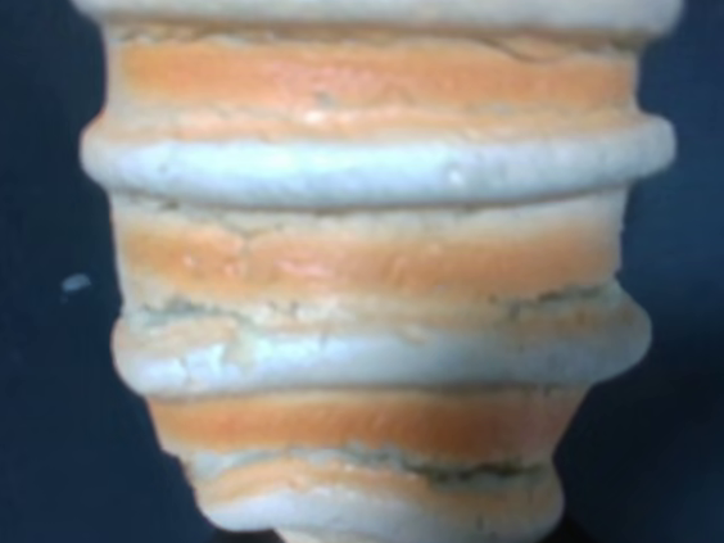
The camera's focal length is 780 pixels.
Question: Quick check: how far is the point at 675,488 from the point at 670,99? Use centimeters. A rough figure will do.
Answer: Approximately 8 centimeters

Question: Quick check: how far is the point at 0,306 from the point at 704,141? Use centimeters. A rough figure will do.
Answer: Approximately 12 centimeters

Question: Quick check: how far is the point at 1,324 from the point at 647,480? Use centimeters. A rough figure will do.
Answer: Approximately 13 centimeters

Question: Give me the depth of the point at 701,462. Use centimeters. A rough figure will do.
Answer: Approximately 17 centimeters

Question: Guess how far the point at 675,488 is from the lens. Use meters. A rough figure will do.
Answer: Approximately 0.17 meters

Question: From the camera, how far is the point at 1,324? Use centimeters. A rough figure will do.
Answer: Approximately 13 centimeters

